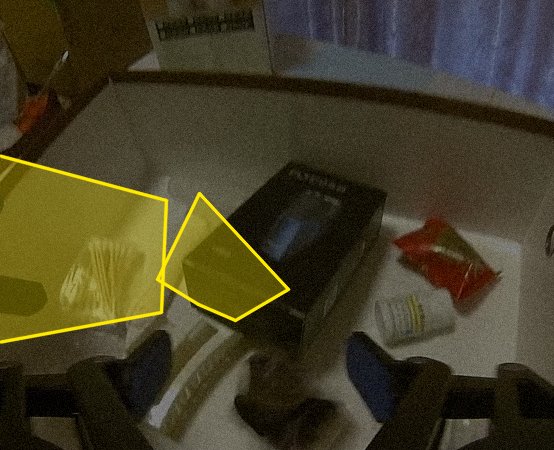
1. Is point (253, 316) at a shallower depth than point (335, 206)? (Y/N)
Y.
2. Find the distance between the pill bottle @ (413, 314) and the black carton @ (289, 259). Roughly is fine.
3 in.
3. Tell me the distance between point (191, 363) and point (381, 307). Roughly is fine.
5 in.
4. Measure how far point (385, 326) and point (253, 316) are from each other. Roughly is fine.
3 in.
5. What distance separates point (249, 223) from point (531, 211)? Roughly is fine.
8 in.
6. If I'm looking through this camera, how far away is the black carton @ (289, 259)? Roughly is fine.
9 in.
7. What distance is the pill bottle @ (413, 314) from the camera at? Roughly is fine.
10 in.
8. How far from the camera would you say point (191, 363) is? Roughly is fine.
10 in.
